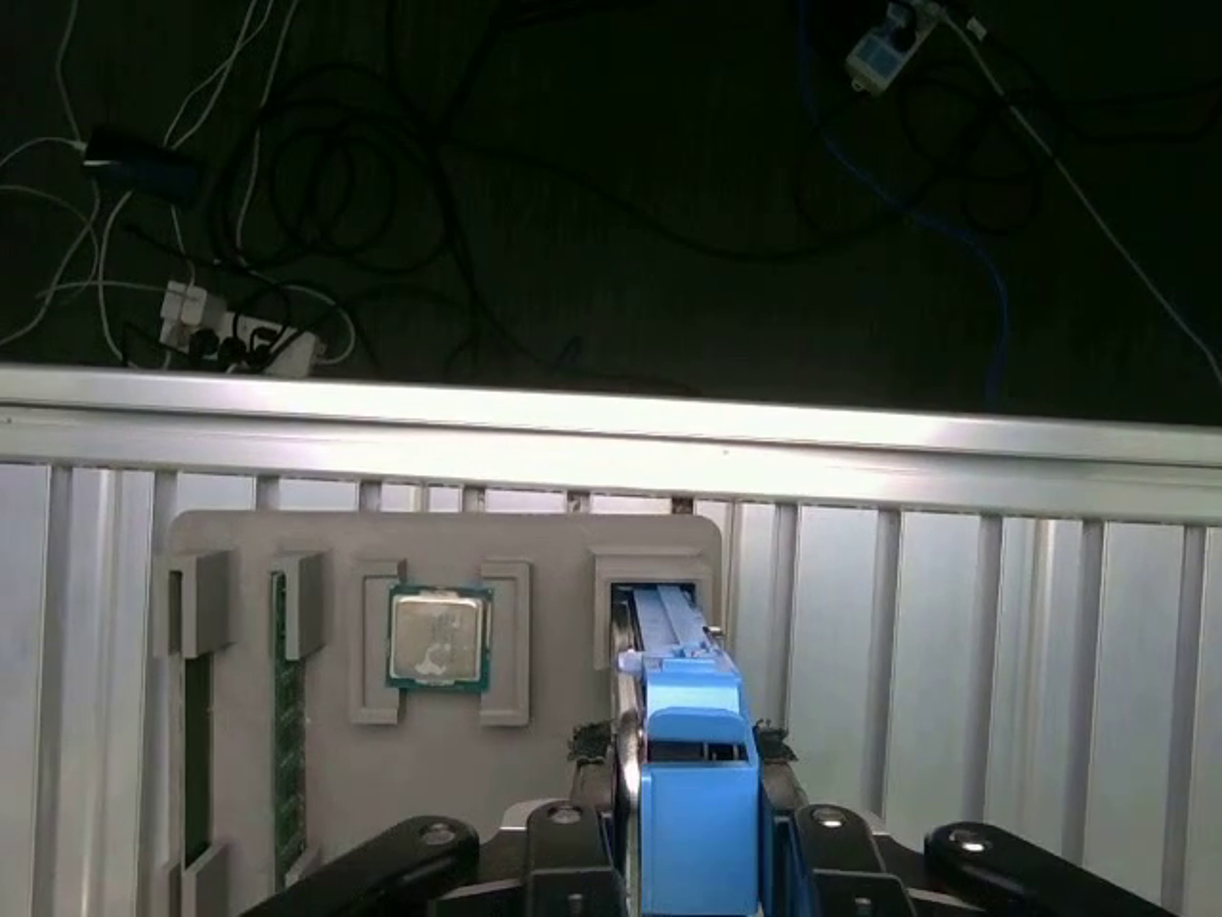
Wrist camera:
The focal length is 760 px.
> Before I do anything, I need to know how wide the processor chip near (436, 639) is. Give it in cm. Answer in a sentence.
The processor chip near (436, 639) measures 3.6 cm across.
> At what distance from the camera does the grey tray near (552, 545) appear, in cm? Answer in a sentence.
From the lens, the grey tray near (552, 545) is about 27.8 cm away.
> How much distance separates the camera from the processor chip near (436, 639), in cm? Answer in a sentence.
The z-distance from the camera to the processor chip near (436, 639) is 26.5 cm.
> Tell me the distance from the viewpoint to the ribbed metal worktop near (957, 631). Give it in cm. Answer in a sentence.
The range from the camera to the ribbed metal worktop near (957, 631) is 28.6 cm.
> What is the true 3D distance from the disk near (699, 814) to the grey tray near (552, 545), in cm? Answer in a sentence.
The distance from the disk near (699, 814) to the grey tray near (552, 545) is 15.7 cm.
